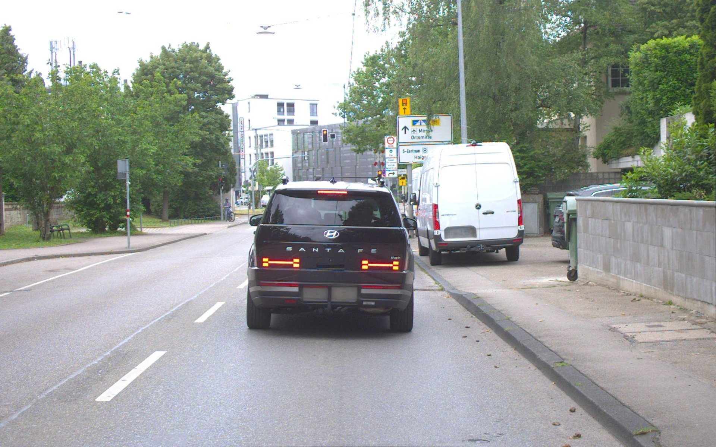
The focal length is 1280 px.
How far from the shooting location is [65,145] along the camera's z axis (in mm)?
44442

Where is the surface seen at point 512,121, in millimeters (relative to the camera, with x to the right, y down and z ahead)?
(5468, -3380, 44625)

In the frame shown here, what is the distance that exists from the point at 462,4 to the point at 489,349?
1304 inches

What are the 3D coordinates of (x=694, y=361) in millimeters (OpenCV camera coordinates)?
(2849, 1188, 10736)

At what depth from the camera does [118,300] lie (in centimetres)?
1957

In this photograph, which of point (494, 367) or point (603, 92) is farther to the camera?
point (603, 92)

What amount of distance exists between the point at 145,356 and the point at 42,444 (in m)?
4.08

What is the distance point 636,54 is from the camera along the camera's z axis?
4557 cm

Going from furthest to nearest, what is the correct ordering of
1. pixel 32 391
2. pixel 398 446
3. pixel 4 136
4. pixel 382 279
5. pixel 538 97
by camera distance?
pixel 4 136 → pixel 538 97 → pixel 382 279 → pixel 32 391 → pixel 398 446

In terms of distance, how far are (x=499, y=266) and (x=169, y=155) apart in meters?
34.1

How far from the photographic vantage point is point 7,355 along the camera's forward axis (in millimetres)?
12411

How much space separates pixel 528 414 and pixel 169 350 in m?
4.44

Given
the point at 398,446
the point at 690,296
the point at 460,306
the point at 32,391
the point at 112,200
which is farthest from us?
the point at 112,200

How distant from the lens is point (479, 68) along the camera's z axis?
42.2 m

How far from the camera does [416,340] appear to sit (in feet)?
45.8

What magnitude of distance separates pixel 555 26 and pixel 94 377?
33.0m

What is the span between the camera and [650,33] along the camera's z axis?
147 feet

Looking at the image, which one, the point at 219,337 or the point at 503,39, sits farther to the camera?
the point at 503,39

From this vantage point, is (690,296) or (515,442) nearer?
(515,442)

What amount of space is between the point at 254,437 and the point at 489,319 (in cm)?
857

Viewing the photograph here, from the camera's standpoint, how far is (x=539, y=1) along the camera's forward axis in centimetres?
3953

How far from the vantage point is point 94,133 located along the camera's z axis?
4628 cm

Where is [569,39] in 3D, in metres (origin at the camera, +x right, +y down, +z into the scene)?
(7.91, -6.61, 47.31)
